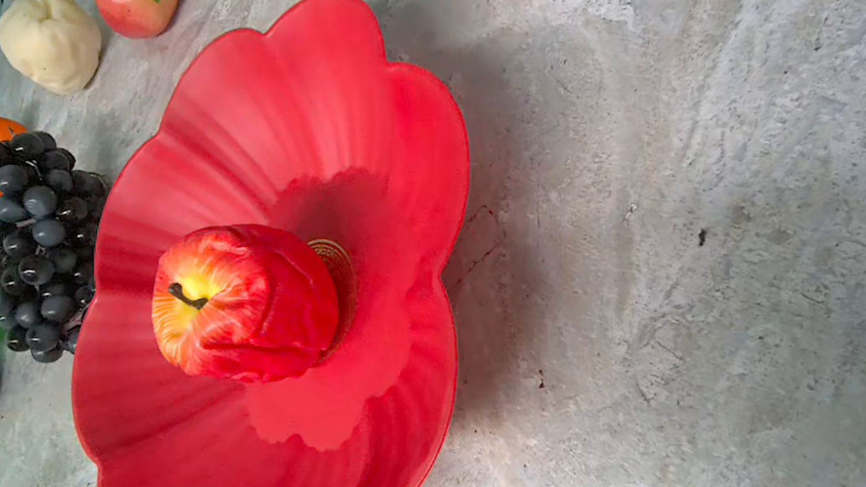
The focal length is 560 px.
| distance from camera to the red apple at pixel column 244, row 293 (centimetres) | 22.3 |
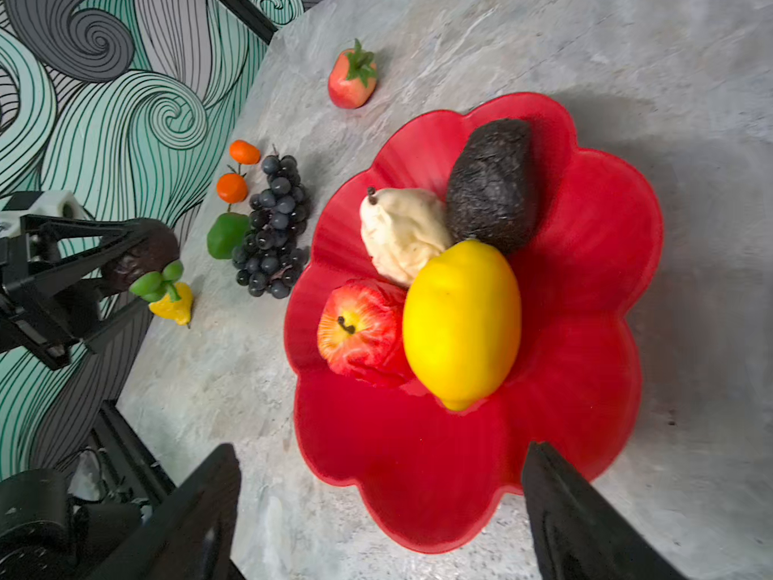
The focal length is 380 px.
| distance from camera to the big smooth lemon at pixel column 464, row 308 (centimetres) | 20.2 |
